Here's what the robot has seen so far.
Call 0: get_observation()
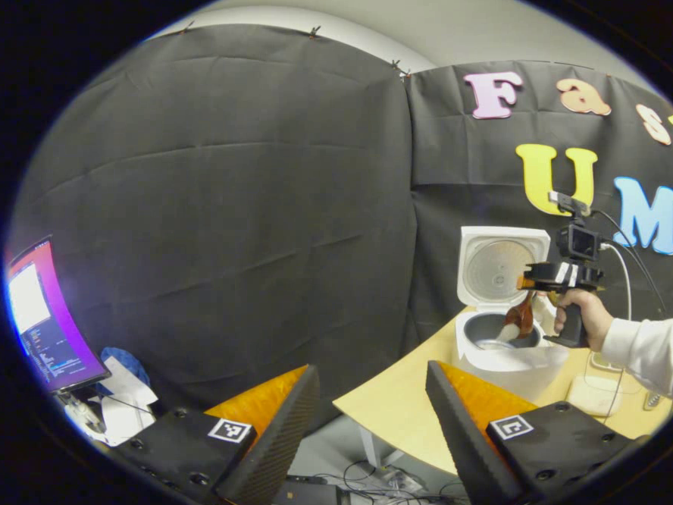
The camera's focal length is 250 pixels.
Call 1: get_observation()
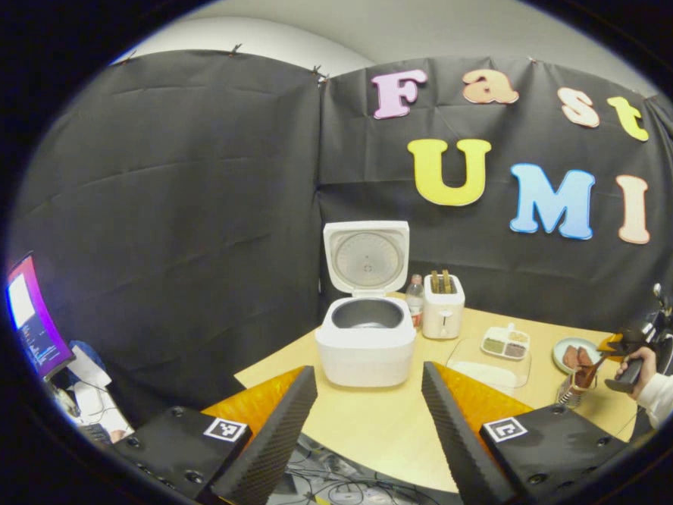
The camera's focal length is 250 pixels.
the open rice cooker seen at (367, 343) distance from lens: 50.1 centimetres.
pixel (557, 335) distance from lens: 56.6 centimetres.
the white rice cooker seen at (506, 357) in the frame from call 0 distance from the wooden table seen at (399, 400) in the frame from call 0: 30.4 centimetres.
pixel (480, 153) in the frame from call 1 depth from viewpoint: 79.9 centimetres.
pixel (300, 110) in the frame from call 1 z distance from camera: 115.6 centimetres.
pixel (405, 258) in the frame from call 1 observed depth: 72.1 centimetres.
